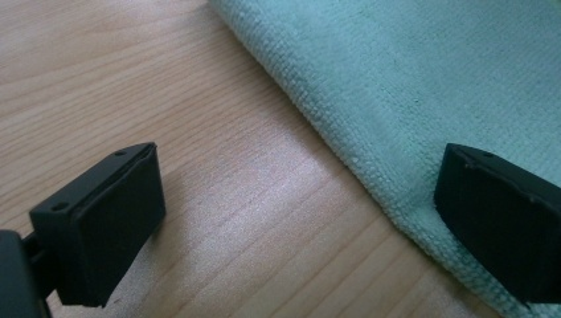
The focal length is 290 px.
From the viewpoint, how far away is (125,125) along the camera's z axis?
108 mm

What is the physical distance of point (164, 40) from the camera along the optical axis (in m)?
0.126

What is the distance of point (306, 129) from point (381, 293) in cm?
6.1

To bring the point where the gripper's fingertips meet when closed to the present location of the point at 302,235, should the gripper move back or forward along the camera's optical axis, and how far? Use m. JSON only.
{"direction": "back", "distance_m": 0.018}

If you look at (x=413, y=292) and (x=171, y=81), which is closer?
(x=413, y=292)

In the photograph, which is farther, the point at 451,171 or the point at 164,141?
the point at 164,141

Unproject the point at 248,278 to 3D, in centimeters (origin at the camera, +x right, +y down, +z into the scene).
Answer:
(-1.0, 3.7, 8.8)

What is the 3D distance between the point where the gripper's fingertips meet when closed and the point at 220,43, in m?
0.066

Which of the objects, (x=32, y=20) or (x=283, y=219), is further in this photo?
(x=32, y=20)

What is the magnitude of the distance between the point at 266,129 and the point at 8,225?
9.1 cm

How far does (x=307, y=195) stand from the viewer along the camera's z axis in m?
0.099

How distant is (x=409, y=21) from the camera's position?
11.9cm

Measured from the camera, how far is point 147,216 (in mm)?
77

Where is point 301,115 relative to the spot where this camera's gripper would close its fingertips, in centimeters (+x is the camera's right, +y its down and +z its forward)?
(-0.2, -1.9, 0.0)

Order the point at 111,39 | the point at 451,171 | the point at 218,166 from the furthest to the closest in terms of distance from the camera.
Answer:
the point at 111,39 > the point at 218,166 > the point at 451,171

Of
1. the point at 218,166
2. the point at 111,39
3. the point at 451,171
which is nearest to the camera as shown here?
the point at 451,171

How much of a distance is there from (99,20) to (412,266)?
162mm

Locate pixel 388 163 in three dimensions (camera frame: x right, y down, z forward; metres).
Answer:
(0.034, 0.001, 0.090)

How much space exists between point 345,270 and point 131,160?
70mm

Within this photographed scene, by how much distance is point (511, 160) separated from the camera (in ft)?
0.309

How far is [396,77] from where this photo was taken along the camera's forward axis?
106mm

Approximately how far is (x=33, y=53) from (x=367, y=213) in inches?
5.90

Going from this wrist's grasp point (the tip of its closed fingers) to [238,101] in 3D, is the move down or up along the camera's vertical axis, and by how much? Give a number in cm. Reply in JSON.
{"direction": "up", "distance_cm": 2.5}

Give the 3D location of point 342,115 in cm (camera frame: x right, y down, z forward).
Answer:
(2.0, -1.4, 9.3)

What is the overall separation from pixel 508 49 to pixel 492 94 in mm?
27

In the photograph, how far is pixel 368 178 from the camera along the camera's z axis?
0.090 meters

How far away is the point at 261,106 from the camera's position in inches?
4.46
